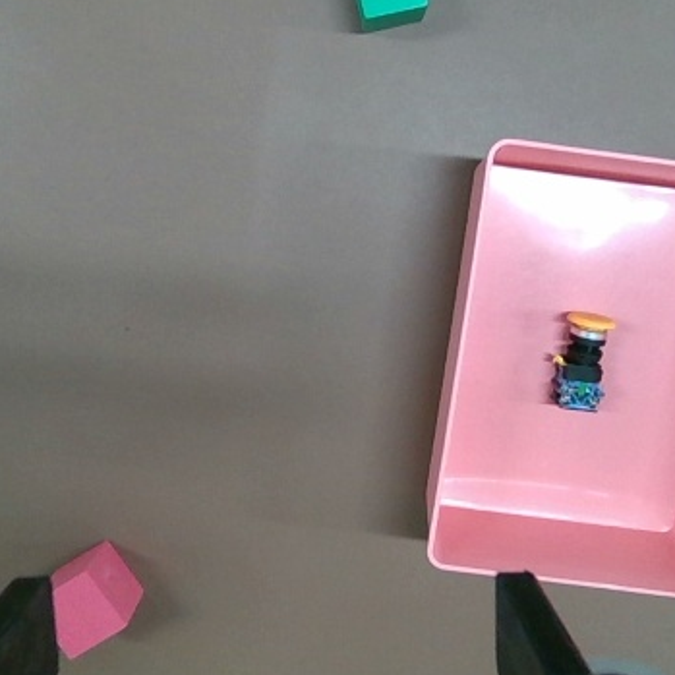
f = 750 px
Input: How far is the bin @ column 455, row 378 beyond where the jaws currently end, along the gripper axis? I need it in cm.
Output: Estimated 39.2 cm.
Input: How far apart sideways are the gripper tips and the bin @ column 455, row 378, and in what direction? I need it in cm.
Output: For the bin @ column 455, row 378: 11.1 cm to the right.
